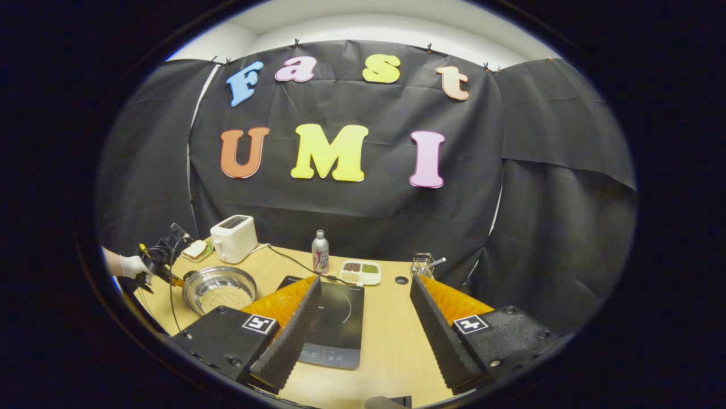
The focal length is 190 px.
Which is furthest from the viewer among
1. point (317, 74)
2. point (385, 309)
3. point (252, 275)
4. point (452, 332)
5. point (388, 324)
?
point (317, 74)

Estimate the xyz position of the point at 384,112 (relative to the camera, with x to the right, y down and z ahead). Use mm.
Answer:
(101, -530, 778)

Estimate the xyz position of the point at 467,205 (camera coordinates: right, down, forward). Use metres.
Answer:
(0.525, -0.020, 0.832)

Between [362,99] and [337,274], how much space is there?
3.003ft

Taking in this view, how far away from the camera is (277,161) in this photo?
797 mm

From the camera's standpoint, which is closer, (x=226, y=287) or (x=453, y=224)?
(x=226, y=287)

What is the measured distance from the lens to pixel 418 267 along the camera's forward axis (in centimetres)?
61.2

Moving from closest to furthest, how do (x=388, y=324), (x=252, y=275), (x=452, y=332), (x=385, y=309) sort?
(x=452, y=332) → (x=388, y=324) → (x=385, y=309) → (x=252, y=275)

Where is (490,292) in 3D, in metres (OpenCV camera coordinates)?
(0.680, 0.513, 0.714)

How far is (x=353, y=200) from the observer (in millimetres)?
841

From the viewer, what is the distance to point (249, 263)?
64.1cm

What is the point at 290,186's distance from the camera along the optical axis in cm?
82.1

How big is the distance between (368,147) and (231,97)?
97.5 cm

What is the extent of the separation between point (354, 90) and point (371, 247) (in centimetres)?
91.7

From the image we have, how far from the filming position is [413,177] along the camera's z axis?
2.680 feet

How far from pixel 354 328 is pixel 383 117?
0.942m

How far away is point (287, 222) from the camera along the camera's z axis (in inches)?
33.59

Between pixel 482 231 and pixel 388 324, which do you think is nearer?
pixel 388 324

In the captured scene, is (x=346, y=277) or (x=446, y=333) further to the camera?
(x=346, y=277)

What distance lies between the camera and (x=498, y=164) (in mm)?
785

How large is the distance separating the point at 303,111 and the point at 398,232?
33.00 inches

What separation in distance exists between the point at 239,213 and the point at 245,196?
0.122 meters

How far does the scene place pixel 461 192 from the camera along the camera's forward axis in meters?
0.824
